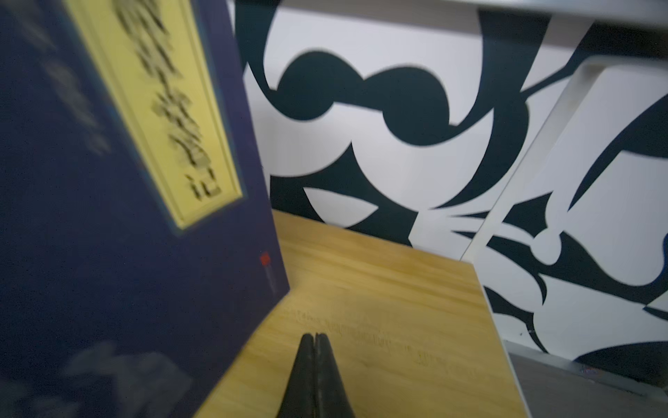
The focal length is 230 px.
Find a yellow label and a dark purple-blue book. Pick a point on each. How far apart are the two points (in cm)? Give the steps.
Yellow label: pixel (140, 37), depth: about 7.4 cm
Dark purple-blue book: pixel (142, 272), depth: about 9.4 cm
Gap in the image plane: about 7.6 cm
Depth gap = 9.4 - 7.4 = 2.0 cm
Straight-line distance = sqrt(gap in the image plane^2 + depth gap^2) = sqrt(7.6^2 + 2.0^2) = 7.9 cm
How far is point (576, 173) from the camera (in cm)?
27.2
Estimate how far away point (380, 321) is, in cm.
16.3
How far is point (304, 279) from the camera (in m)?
0.183
